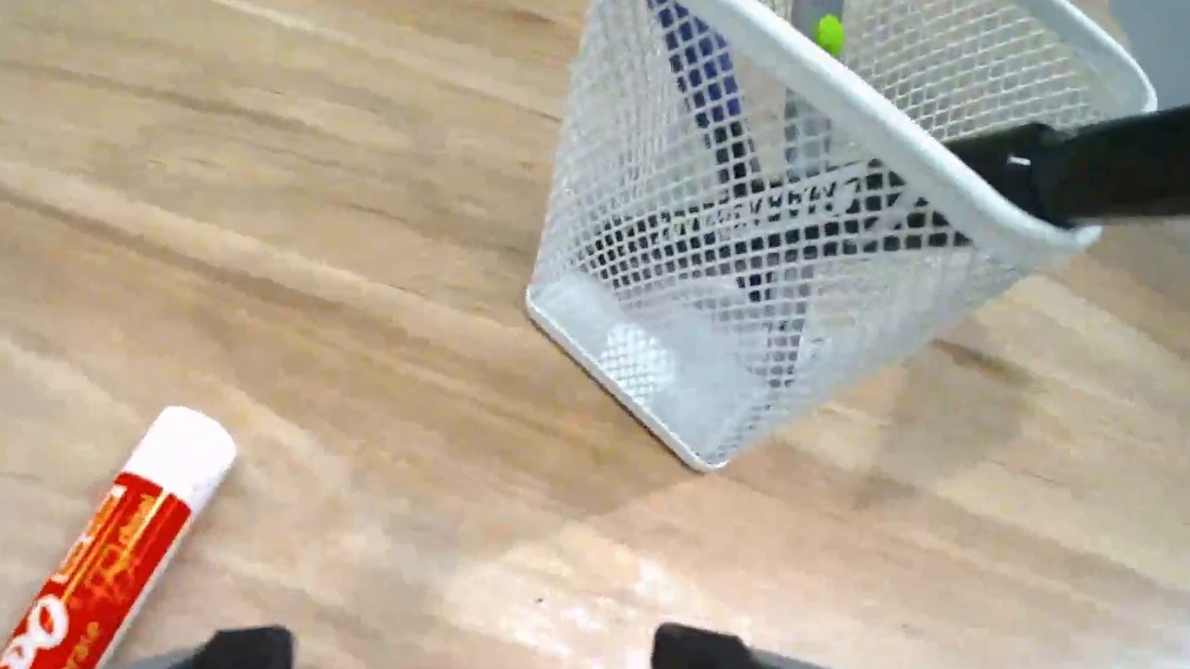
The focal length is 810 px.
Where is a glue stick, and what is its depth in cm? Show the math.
Position in the image: (112, 573)
Edge pixels: (63, 558), (138, 608)
Size in pixels = sqrt((138 - 63)^2 + (608 - 558)^2) = 90 px
Actual size ≈ 1.7 cm
Depth = focal length * actual size / size in pixels = 810 * 1.7 / 90 = 15.3 cm
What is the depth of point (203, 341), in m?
0.192
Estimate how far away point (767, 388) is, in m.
0.168
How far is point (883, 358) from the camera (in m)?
0.144
